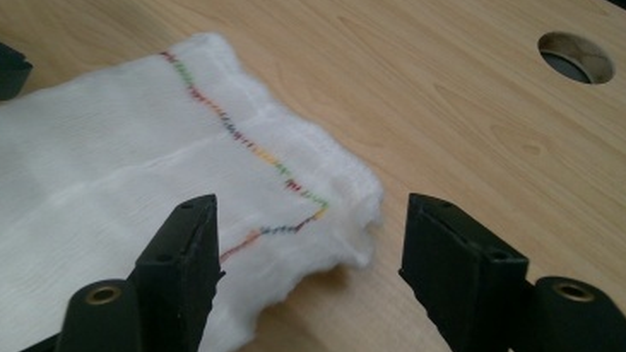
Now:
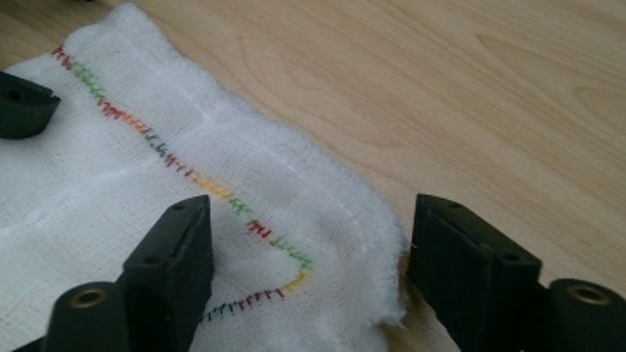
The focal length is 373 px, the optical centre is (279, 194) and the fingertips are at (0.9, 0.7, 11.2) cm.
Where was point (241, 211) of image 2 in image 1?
[283, 172]
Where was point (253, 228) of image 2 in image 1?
[290, 184]
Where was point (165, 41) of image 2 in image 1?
[238, 60]
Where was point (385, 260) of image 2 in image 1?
[371, 204]
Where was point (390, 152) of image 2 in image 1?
[375, 149]
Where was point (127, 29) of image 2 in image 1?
[213, 48]
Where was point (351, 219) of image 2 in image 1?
[352, 181]
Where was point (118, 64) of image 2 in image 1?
[205, 67]
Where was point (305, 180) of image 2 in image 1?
[324, 157]
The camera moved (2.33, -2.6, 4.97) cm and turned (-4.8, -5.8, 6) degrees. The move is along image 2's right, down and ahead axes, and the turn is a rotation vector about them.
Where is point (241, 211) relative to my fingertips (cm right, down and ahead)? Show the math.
Same point in image 1: (283, 172)
Lens distortion: small
Without the rotation = (283, 172) rotated by (4.8, 5.8, -6) degrees = (317, 138)
Disparity in x = 317 − 241 = 76 px
Pixels from centre = 317 − 279 = 38 px
Depth = (focal length × move right − pixels from centre × move ahead) / disparity = (373 × 2.33 − 38 × 4.97) / 76 = (869.09 − 188.86) / 76 = 680.23 / 76 = 9.0 cm
Right of the camera = (x − centre x) × depth / focal length = (241 − 279) × 9.0 / 373 = -0.9 cm
Down from the camera = (y − centre y) × depth / focal length = (211 − 194) × 9.0 / 373 = 0.4 cm
Offset = (right, down, depth) − fingertips = (-0.9, 0.4, 9.0) − (0.9, 0.7, 11.2) = (-1.8, -0.3, -2.2) cm
Between the fingers? yes
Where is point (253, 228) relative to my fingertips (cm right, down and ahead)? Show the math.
Same point in image 1: (290, 184)
Lens distortion: small
Without the rotation = (290, 184) rotated by (4.8, 5.8, -6) degrees = (325, 149)
Disparity in y = 149 − 228 = -79 px
Pixels from centre = 149 − 194 = -45 px
Depth = (focal length × move down − pixels from centre × move ahead) / disparity = (373 × (-2.6) − (-45) × 4.97) / (-79) = (-969.8 − (-223.65)) / (-79) = -746.15 / (-79) = 9.4 cm
Right of the camera = (x − centre x) × depth / focal length = (253 − 279) × 9.4 / 373 = -0.7 cm
Down from the camera = (y − centre y) × depth / focal length = (228 − 194) × 9.4 / 373 = 0.9 cm
Offset = (right, down, depth) − fingertips = (-0.7, 0.9, 9.4) − (0.9, 0.7, 11.2) = (-1.6, 0.2, -1.8) cm
Between the fingers? yes
